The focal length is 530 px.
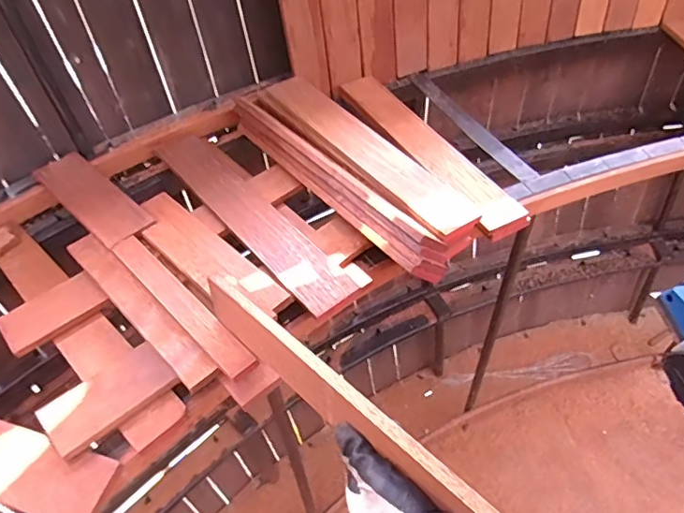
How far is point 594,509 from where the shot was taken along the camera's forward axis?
4.030ft

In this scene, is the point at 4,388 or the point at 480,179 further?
the point at 4,388

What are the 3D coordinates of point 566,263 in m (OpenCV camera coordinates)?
(0.594, 0.018, 1.379)

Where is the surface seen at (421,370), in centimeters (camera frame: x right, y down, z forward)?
(22.1, 31.5, 146.7)

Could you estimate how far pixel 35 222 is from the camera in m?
0.770

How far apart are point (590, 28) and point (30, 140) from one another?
102.1 centimetres

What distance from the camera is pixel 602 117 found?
1.205 m

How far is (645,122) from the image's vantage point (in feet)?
4.018

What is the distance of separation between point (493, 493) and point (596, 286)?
2.163ft

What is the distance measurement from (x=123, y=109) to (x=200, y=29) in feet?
0.563

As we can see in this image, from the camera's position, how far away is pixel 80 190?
2.367 feet

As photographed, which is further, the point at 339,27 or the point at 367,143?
the point at 339,27

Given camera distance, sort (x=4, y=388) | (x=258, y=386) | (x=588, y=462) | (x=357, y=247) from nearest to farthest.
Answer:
(x=258, y=386), (x=357, y=247), (x=4, y=388), (x=588, y=462)

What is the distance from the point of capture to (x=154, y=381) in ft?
1.849

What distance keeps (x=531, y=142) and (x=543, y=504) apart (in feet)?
2.784

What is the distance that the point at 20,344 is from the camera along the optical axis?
604 millimetres

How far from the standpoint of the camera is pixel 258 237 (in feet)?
2.229

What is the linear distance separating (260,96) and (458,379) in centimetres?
94.1

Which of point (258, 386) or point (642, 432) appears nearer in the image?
point (258, 386)

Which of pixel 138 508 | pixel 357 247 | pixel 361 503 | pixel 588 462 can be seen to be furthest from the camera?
pixel 588 462

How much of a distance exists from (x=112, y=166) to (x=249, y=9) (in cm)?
32.4

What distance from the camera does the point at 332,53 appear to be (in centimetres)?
89.2

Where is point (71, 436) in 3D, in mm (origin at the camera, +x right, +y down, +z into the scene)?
(-263, 176, 534)
